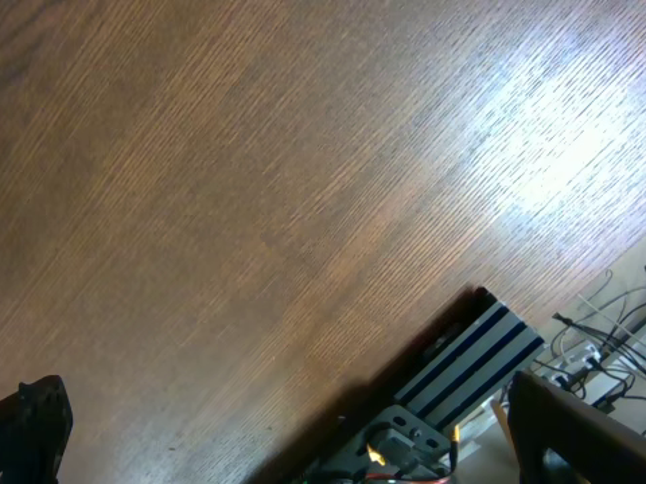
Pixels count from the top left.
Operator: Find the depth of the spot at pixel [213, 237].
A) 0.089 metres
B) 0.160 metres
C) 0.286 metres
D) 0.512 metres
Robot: C
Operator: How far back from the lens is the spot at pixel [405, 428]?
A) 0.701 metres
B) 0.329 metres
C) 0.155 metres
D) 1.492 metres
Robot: B
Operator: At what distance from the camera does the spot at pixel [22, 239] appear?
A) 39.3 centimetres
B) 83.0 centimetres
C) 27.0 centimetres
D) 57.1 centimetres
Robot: C
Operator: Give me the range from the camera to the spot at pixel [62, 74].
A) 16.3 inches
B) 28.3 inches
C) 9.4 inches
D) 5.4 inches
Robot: C
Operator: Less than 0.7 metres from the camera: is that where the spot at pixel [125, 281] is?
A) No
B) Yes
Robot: B
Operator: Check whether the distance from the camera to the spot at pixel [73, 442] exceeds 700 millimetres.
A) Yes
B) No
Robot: B
